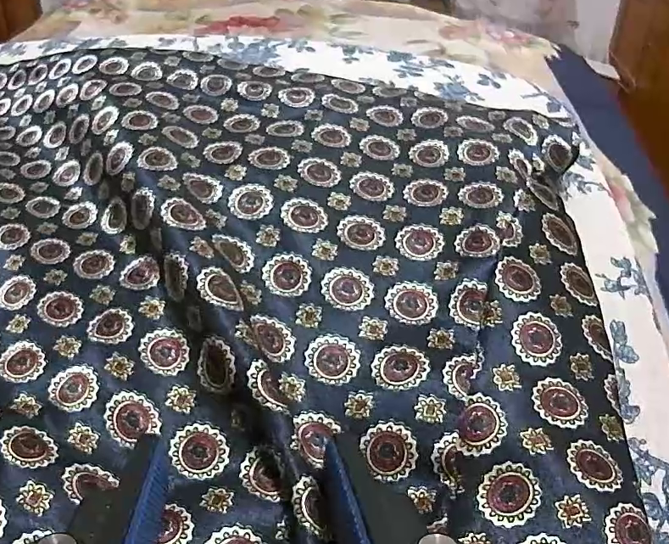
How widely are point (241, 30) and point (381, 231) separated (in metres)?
1.121

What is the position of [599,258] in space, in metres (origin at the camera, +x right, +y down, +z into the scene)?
(0.112, -0.008, 0.200)

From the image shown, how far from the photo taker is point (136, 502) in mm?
82

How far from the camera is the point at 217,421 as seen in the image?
4.92 inches

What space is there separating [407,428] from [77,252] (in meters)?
0.125

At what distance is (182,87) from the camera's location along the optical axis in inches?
9.14

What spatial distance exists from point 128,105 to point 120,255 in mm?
93

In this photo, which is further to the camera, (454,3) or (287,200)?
(454,3)

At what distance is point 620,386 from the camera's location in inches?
6.15

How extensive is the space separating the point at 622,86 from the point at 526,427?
2.157 m

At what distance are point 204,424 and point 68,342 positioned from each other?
0.052m

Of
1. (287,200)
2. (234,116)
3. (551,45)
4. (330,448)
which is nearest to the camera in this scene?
(330,448)

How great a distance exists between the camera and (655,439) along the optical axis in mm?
141

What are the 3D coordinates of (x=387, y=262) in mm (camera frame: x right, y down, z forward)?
(17, -3, 163)

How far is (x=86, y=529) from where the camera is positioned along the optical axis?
0.073 metres

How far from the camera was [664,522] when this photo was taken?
119 millimetres

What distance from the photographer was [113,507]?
0.080m

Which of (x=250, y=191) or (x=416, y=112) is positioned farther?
(x=416, y=112)

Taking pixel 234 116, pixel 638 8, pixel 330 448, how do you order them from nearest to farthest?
pixel 330 448, pixel 234 116, pixel 638 8

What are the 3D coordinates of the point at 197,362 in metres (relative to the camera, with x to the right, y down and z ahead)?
(-0.037, 0.025, 0.137)

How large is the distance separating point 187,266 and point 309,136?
0.085 m

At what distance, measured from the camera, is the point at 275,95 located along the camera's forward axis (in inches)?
9.01

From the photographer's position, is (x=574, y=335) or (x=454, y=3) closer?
(x=574, y=335)
